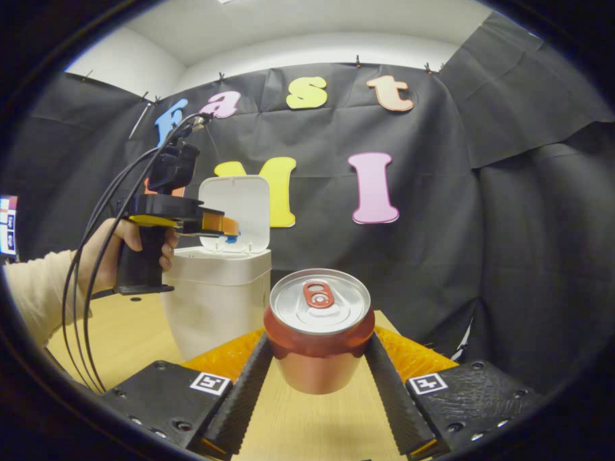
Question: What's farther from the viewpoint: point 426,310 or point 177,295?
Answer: Point 426,310

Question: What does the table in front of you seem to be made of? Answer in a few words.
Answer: Light-coloured wood

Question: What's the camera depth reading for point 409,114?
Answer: About 71.7 centimetres

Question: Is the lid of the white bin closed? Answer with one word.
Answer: No

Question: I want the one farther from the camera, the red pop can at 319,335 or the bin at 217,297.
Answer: The bin

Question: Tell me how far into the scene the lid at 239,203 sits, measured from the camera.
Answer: About 50.1 centimetres

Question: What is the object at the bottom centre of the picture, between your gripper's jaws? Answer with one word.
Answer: Can

